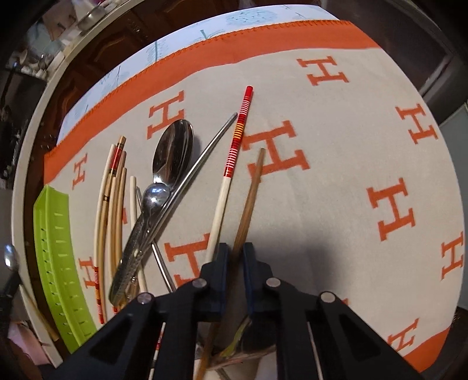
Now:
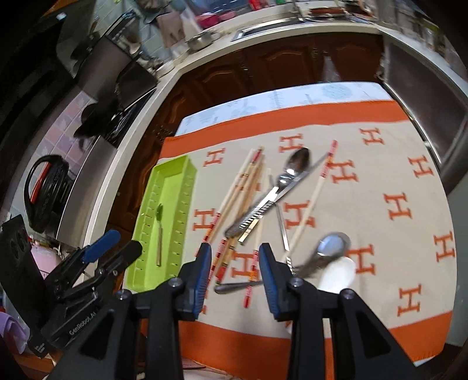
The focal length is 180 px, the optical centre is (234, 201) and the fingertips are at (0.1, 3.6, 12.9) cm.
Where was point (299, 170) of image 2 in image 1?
[172, 176]
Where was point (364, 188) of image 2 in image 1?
[322, 181]
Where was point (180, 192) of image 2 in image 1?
[52, 242]
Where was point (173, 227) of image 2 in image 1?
[61, 293]
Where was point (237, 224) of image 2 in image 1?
[115, 287]
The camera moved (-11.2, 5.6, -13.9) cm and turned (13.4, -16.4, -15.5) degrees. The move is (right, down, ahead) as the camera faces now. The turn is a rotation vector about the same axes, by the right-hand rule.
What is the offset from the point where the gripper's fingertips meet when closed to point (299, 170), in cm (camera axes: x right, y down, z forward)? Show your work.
In image 1: (172, 176)
Lens distortion: too large to triangulate
Depth ≈ 28.3 cm
Right of the camera ≈ 10.9 cm
Down from the camera ≈ -5.2 cm
Offset = (right, down, depth) - fingertips = (10.9, -5.2, 28.3) - (0.1, 3.6, 12.9) = (10.8, -8.8, 15.4) cm
Is that point where the fingertips would close? no
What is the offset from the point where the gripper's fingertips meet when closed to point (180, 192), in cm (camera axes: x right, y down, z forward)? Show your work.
In image 1: (52, 242)
Lens distortion: too large to triangulate
Depth ≈ 34.0 cm
Right of the camera ≈ -10.6 cm
Down from the camera ≈ -1.8 cm
Offset = (right, down, depth) - fingertips = (-10.6, -1.8, 34.0) - (0.1, 3.6, 12.9) = (-10.7, -5.4, 21.1) cm
Is that point where the fingertips would close? no
